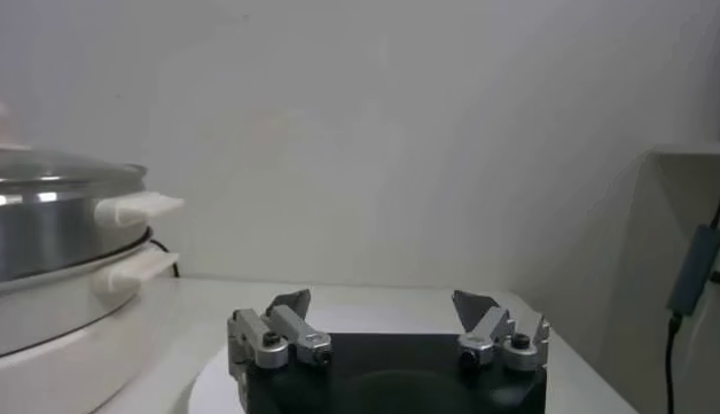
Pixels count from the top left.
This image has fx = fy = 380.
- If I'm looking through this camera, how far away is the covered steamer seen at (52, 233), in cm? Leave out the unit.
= 29.7
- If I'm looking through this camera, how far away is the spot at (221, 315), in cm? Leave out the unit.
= 55.8
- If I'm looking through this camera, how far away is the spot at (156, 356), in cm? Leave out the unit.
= 45.0
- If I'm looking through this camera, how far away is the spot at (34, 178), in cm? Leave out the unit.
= 28.6
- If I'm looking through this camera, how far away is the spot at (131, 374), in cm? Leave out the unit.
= 38.9
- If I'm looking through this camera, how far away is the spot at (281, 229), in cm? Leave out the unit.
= 69.5
